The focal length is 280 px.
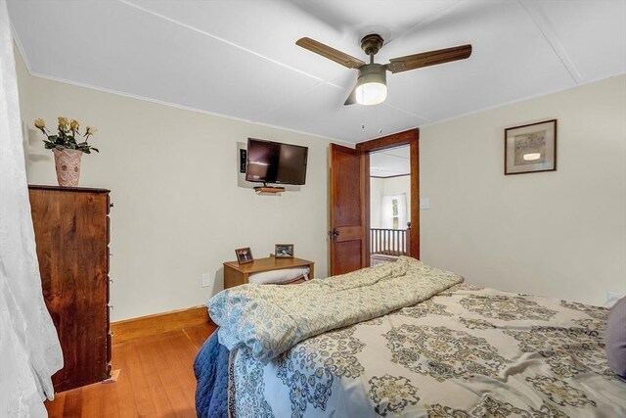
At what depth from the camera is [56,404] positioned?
1.62 m

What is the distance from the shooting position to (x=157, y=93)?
2.51 metres

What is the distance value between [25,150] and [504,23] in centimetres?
329

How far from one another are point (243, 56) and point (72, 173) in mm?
1384

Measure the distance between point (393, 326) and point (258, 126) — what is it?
280 cm

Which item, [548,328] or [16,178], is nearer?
[16,178]

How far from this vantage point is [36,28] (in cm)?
165

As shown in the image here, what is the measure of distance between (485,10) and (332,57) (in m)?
0.84

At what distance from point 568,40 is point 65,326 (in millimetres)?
3611

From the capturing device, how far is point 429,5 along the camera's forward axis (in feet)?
4.74

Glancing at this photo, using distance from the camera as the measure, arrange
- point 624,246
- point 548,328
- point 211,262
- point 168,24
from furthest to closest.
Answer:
1. point 211,262
2. point 624,246
3. point 168,24
4. point 548,328

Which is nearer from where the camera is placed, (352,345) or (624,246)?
(352,345)

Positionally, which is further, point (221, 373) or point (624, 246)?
point (624, 246)

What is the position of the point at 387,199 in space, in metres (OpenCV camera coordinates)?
(2.40, -0.31, 8.91)

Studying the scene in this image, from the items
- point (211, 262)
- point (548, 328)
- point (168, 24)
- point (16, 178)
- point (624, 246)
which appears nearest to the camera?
point (16, 178)

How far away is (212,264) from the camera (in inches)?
117

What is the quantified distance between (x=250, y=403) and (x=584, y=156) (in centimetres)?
305

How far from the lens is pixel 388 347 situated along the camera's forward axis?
1.01m

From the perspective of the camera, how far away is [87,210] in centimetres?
181

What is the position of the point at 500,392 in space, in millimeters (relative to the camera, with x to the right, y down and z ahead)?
(514, 502, 762)

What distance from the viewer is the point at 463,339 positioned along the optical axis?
1.08 metres

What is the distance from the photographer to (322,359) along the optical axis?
925mm

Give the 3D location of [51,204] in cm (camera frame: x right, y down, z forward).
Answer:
(-159, -3, 169)
